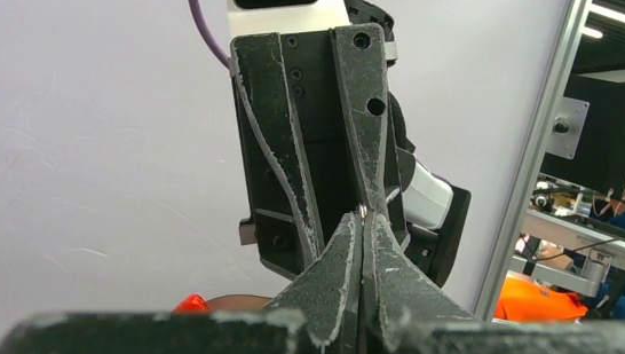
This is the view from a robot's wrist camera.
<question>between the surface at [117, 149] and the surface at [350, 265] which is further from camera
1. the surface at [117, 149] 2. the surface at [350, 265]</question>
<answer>1. the surface at [117, 149]</answer>
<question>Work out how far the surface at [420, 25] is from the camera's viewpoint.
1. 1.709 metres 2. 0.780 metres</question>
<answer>2. 0.780 metres</answer>
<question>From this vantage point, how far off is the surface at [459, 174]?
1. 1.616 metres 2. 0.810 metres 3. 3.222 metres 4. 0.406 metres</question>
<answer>2. 0.810 metres</answer>
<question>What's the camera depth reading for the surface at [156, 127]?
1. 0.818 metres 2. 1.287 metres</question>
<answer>1. 0.818 metres</answer>
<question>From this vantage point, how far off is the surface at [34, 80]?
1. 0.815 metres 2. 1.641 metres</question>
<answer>1. 0.815 metres</answer>
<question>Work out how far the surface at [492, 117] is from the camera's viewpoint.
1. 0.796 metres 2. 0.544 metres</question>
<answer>1. 0.796 metres</answer>
